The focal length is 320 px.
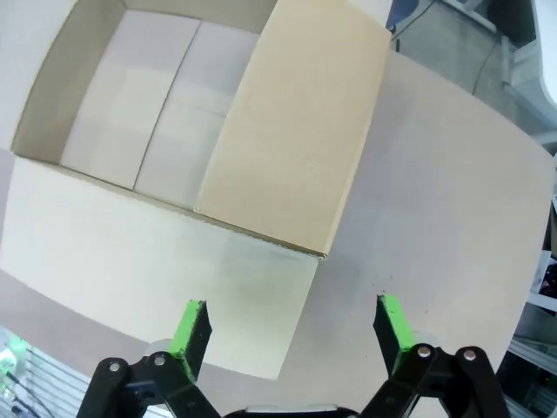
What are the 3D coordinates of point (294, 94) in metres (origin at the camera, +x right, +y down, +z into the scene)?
(0.012, -0.100, 0.242)

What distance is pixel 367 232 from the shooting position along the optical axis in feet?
1.261

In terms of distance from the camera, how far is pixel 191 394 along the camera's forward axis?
3.26 inches

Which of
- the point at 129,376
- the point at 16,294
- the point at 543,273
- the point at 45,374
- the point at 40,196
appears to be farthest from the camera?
the point at 543,273

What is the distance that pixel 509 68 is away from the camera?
4.397 ft

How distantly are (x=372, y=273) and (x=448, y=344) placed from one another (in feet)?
0.600

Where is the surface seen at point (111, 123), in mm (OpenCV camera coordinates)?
(-216, -122, 352)

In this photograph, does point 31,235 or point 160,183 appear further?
point 160,183

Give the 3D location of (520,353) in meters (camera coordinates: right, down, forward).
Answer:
(1.104, 0.624, 1.038)

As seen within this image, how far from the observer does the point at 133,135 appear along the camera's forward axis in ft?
1.166

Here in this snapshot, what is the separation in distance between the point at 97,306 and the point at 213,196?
0.172 meters

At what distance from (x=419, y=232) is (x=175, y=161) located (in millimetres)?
324

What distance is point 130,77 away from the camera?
35.3 cm

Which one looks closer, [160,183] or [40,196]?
[40,196]

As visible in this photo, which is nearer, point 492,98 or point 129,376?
point 129,376

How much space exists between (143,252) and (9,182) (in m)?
0.300

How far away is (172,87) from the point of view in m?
0.359

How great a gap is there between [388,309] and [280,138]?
0.163m

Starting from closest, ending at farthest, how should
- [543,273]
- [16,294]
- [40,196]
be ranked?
1. [40,196]
2. [16,294]
3. [543,273]

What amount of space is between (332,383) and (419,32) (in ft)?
5.266

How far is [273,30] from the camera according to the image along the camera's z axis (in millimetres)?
227

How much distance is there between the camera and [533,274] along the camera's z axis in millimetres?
413

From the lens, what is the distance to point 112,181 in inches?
13.94
